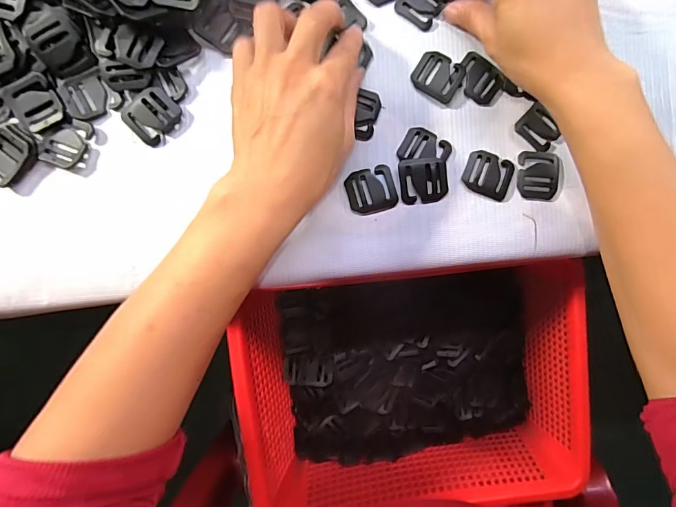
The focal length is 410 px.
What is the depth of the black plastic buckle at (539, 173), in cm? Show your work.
Opposite edges: (539, 152), (539, 201)
Actual span ≈ 3.6 cm
Span in the image = 201 - 152 = 49 px
Distance = focal length × actual span / span in the image = 410 × 3.6 / 49 = 30.1 cm
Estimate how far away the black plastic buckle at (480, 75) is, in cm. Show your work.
Opposite edges: (479, 54), (479, 105)
Actual span ≈ 3.8 cm
Span in the image = 105 - 54 = 51 px
Distance = focal length × actual span / span in the image = 410 × 3.8 / 51 = 30.5 cm
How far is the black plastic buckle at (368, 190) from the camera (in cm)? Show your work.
Opposite edges: (347, 197), (395, 184)
Actual span ≈ 3.6 cm
Span in the image = √((395 - 347)² + (197 - 184)²) = 50 px
Distance = focal length × actual span / span in the image = 410 × 3.6 / 50 = 29.5 cm
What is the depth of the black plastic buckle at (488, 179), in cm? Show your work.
Opposite edges: (465, 166), (510, 183)
Actual span ≈ 3.6 cm
Span in the image = √((510 - 465)² + (183 - 166)²) = 48 px
Distance = focal length × actual span / span in the image = 410 × 3.6 / 48 = 30.8 cm
